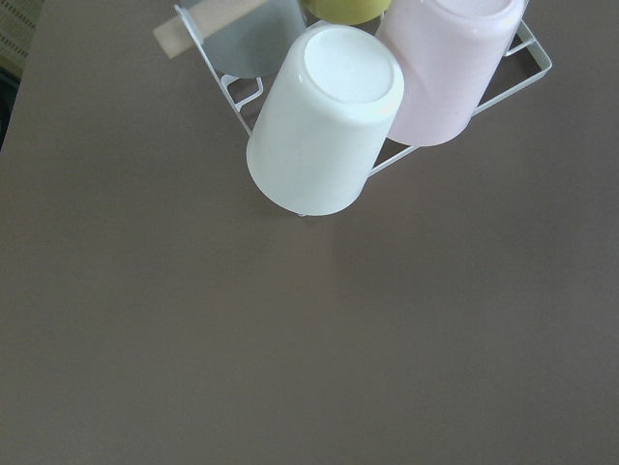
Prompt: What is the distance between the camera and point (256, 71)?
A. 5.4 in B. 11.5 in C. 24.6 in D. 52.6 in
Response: B

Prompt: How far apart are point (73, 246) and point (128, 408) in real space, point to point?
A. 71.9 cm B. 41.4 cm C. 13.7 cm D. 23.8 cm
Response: C

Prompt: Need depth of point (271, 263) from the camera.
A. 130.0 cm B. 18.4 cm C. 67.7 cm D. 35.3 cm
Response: D

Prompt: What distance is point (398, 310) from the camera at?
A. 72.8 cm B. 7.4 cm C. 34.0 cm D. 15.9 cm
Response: C

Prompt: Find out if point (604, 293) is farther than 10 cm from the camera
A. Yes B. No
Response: A

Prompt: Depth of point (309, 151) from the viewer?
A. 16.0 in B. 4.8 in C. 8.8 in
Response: C

